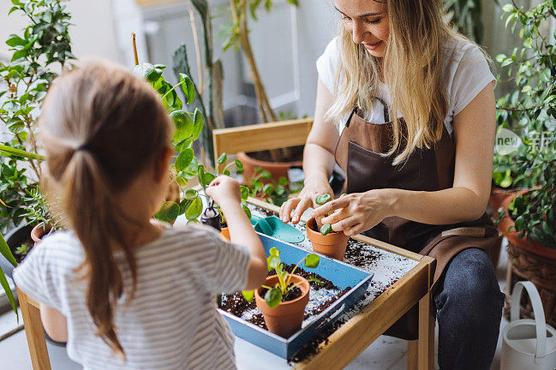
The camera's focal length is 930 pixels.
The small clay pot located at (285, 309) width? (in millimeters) 104
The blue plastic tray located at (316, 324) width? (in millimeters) 272
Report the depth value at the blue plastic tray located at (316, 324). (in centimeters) 188.5
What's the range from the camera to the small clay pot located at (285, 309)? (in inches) 72.2
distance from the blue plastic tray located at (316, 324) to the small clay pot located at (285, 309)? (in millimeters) 87
